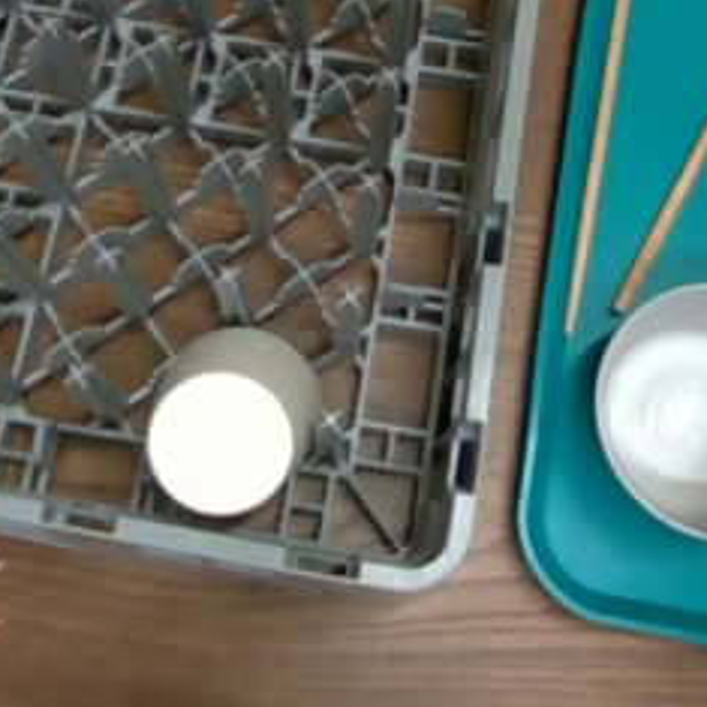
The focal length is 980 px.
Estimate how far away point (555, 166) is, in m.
0.528
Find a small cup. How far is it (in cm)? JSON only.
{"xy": [236, 413], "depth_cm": 37.4}
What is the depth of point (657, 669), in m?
0.460
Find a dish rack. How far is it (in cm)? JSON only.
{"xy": [1, 82], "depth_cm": 51.3}
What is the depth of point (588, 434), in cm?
48.6
